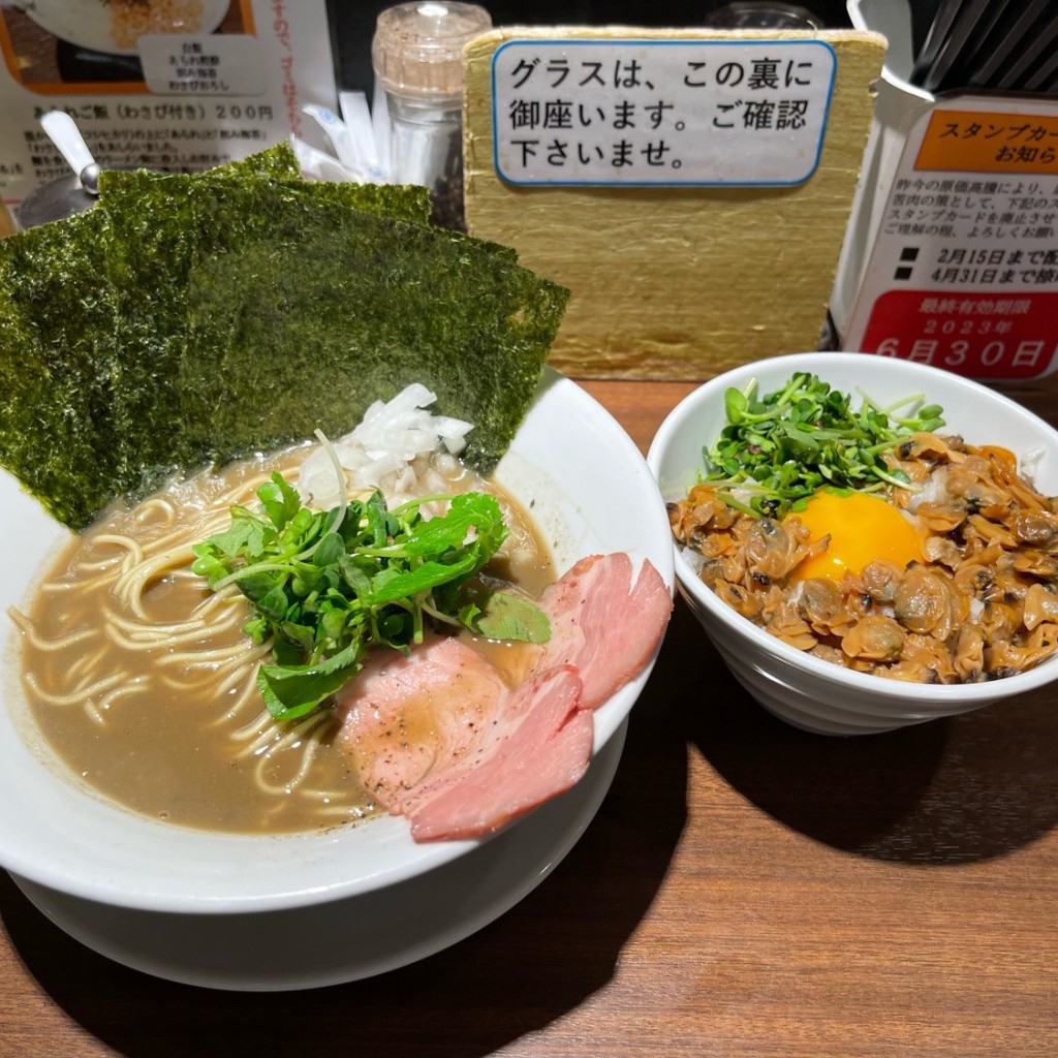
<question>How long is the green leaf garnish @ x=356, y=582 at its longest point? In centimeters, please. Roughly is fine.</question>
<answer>9</answer>
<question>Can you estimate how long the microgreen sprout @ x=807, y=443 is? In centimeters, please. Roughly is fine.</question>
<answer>8</answer>
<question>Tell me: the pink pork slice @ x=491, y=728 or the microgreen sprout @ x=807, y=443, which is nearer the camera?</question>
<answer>pink pork slice</answer>
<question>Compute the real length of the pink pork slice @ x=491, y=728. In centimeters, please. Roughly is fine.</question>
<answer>10</answer>
